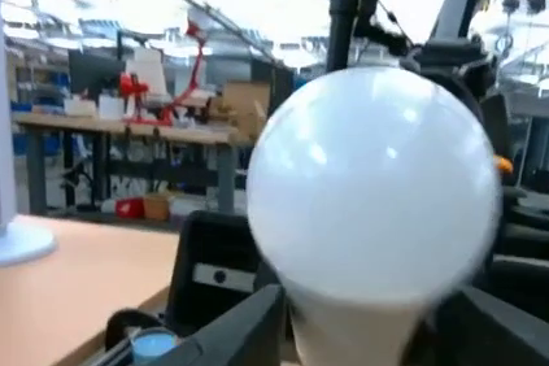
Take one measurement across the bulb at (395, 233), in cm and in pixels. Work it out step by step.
Actual span ≈ 4.8 cm
Endpoints: (275, 270), (501, 202)
Span in pixels = √((501 - 275)² + (270 - 202)²) = 236 px
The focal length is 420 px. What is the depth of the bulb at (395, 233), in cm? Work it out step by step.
Depth = focal length × actual span / span in pixels = 420 × 4.8 / 236 = 8.5 cm
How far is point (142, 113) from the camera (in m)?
2.390
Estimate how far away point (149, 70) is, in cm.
250.4
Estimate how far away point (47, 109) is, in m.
2.425
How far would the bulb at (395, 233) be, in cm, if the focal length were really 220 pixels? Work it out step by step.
Depth = focal length × actual span / span in pixels = 220 × 4.8 / 236 = 4.5 cm
